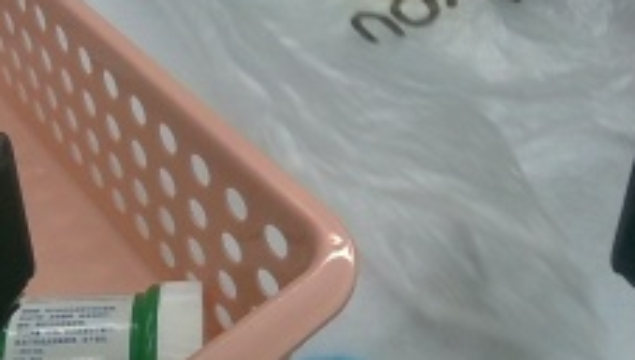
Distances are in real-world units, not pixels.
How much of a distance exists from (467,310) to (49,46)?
0.172 meters

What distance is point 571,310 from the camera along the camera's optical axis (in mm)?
227

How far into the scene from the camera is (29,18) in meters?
0.206

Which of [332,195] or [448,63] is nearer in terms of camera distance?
[332,195]

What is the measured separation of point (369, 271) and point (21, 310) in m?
0.121

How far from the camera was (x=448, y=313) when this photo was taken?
8.63 inches

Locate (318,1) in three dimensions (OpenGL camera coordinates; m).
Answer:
(0.001, 0.105, -0.362)

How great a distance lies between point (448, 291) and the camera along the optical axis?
0.227 metres

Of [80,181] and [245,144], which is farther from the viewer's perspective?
[80,181]

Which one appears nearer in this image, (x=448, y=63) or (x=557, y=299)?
(x=557, y=299)

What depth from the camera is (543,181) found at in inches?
10.90

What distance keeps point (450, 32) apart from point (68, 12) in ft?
0.771

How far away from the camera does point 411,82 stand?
1.040ft

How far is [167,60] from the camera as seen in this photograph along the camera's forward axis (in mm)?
306

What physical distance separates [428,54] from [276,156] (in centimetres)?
12.0

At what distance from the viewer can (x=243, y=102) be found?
0.290 m

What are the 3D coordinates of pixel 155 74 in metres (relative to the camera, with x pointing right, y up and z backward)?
(-0.043, 0.028, -0.160)

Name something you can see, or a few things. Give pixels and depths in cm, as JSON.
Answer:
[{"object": "bag", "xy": [425, 97], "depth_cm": 31.0}]
